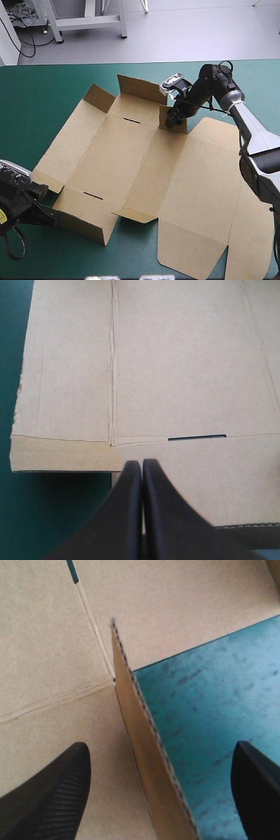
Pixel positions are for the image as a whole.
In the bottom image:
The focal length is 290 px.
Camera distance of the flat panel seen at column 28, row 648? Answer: ~0.183 metres.
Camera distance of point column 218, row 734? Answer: ~0.162 metres.
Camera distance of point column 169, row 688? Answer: ~0.167 metres.
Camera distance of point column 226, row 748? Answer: ~0.162 metres.
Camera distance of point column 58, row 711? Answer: ~0.180 metres.
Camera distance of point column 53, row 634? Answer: ~0.179 metres.
